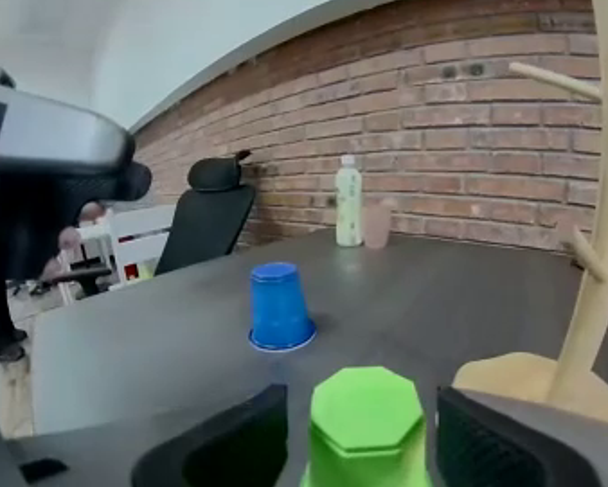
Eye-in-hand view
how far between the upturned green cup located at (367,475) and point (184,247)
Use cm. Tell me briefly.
Going straight from the upturned green cup located at (367,475) to point (184,247) covers 112.7cm.
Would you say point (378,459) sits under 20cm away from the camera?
yep
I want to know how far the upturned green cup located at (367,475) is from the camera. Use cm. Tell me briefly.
The distance from the camera to the upturned green cup located at (367,475) is 7.9cm.
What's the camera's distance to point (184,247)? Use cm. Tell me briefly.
From the lens, point (184,247) is about 108.5cm away.
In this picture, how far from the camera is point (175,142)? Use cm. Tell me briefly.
In camera coordinates, point (175,142) has a depth of 169.1cm.
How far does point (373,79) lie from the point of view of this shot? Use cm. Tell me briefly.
The range from the camera to point (373,79) is 71.7cm.
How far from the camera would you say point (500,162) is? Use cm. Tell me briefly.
The estimated depth of point (500,162) from the camera is 52.9cm.
